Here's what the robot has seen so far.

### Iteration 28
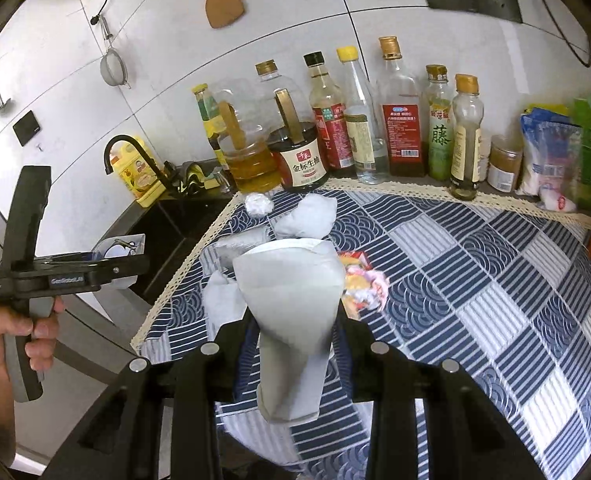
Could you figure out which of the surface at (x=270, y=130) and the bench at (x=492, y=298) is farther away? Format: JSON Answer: {"result": "surface at (x=270, y=130)"}
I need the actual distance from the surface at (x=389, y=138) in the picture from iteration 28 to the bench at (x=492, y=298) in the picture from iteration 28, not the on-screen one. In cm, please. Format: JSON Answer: {"result_cm": 29.7}

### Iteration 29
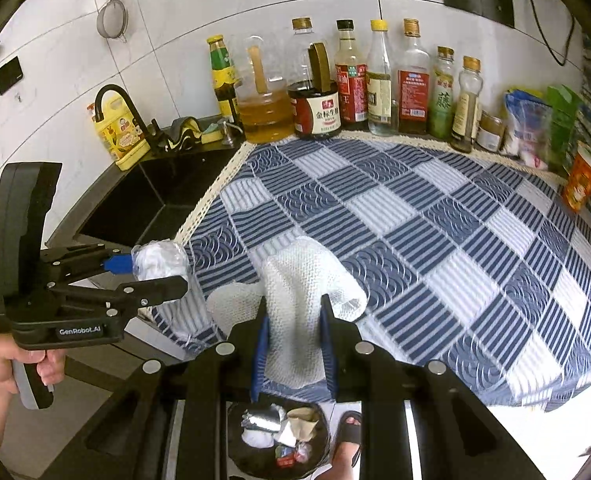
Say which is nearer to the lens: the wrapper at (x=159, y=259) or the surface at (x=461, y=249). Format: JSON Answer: {"result": "wrapper at (x=159, y=259)"}
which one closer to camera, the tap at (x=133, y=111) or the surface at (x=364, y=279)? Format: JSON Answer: {"result": "surface at (x=364, y=279)"}
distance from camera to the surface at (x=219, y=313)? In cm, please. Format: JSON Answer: {"result_cm": 13.3}
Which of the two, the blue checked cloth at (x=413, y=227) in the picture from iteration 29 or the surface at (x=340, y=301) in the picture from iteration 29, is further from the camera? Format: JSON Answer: {"result": "blue checked cloth at (x=413, y=227) in the picture from iteration 29"}
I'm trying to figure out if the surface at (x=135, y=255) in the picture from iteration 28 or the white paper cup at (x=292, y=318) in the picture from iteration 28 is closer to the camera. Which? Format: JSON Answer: {"result": "white paper cup at (x=292, y=318) in the picture from iteration 28"}
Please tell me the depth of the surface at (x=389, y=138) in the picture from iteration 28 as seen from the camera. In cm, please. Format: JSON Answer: {"result_cm": 36.5}
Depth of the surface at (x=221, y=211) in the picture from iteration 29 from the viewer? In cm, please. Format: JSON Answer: {"result_cm": 35.8}
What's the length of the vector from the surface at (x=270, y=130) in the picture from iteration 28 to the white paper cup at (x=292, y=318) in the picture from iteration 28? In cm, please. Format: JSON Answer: {"result_cm": 43.1}
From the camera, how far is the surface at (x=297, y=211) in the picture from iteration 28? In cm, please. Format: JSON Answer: {"result_cm": 35.3}
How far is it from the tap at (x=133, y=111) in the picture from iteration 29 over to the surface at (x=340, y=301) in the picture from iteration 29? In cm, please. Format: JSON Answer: {"result_cm": 73.1}
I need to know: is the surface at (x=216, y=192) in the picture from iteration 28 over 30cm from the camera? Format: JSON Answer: {"result": true}
